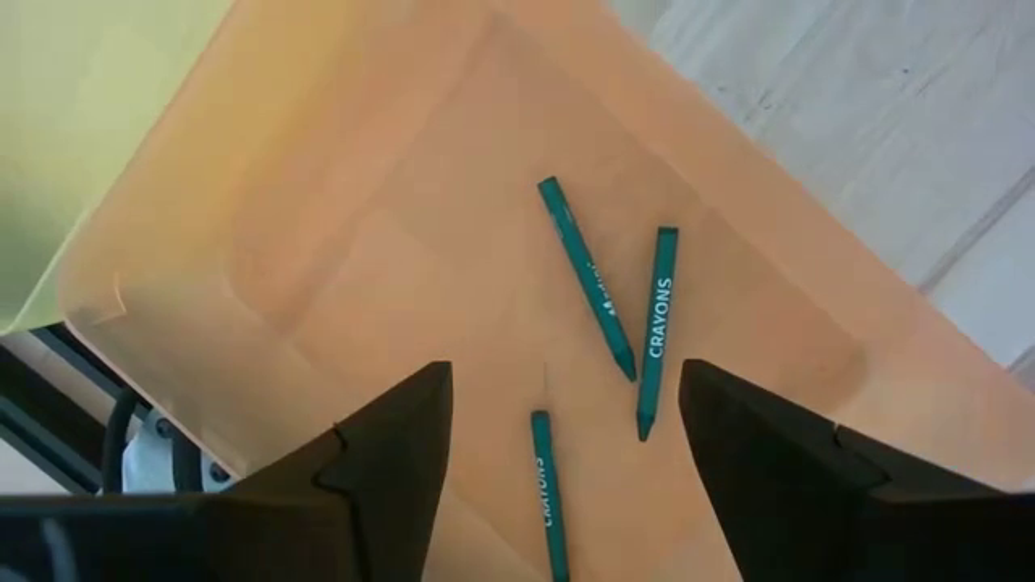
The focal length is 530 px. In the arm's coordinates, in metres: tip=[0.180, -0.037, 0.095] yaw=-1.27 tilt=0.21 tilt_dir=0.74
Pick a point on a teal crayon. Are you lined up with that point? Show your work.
Teal crayon: at (594, 291)
Where the gripper would land: (571, 301)
Gap right in the image ≈ 0.009 m
Gap up in the image ≈ 0.006 m
Image right, in the arm's axes = (cos(yaw), sin(yaw)) = (cos(-1.27), sin(-1.27)) = (0.296, -0.955)
Image up, in the arm's axes = (-sin(yaw), cos(yaw)) = (0.955, 0.296)
Move = gap right * image right + gap up * image up = 0.009 * (0.296, -0.955) + 0.006 * (0.955, 0.296) = (0.008, -0.007) m
Target = tip + move = (0.180, -0.037) + (0.008, -0.007) = (0.188, -0.044) m
Distance to move = sqrt(0.008^2 + (-0.007)^2) = 0.011 m
Lined up (within 0.02 m)? 0.011 < 0.02, so yes
